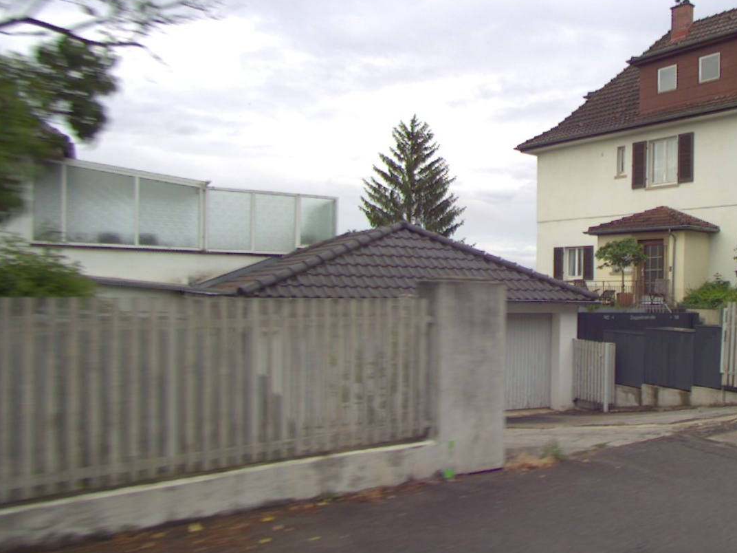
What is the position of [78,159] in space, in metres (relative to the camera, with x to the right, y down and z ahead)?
(-6.43, -2.54, 16.70)

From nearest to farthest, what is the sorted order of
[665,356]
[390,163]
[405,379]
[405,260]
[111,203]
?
[405,379] < [665,356] < [405,260] < [111,203] < [390,163]

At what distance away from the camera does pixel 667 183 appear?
72.6 feet

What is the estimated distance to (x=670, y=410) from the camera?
9.62 metres

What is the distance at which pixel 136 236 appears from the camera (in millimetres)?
17108

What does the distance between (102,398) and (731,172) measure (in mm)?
21075

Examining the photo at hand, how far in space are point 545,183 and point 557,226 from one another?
182 cm

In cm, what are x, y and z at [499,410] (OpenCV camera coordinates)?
(268, 262, 1360)

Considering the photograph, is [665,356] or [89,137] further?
[665,356]

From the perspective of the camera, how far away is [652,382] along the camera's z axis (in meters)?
12.3

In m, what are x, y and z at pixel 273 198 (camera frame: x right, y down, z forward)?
(-2.36, -1.92, 18.23)

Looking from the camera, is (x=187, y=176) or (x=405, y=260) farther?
(x=187, y=176)

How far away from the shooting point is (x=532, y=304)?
13629mm

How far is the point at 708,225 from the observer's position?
19996 millimetres

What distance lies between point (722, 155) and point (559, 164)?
275 inches

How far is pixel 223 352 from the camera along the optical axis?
461 cm

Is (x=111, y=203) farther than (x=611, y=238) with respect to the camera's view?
No

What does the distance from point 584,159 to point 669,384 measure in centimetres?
1500

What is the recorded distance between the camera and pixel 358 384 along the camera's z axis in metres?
4.74

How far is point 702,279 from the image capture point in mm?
20405

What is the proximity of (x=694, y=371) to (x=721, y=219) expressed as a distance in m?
11.3

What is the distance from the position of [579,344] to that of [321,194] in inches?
322

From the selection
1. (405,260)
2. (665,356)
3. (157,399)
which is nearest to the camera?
(157,399)
